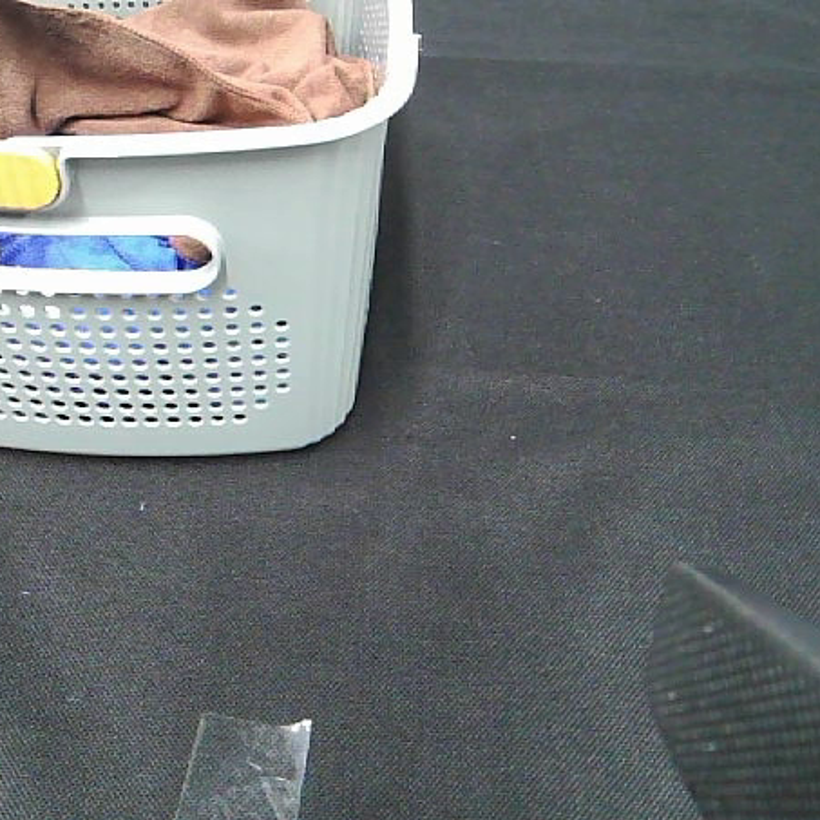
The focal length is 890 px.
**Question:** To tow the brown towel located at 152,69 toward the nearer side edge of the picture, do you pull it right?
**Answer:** no

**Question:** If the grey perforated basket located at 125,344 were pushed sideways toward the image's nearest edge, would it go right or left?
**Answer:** left

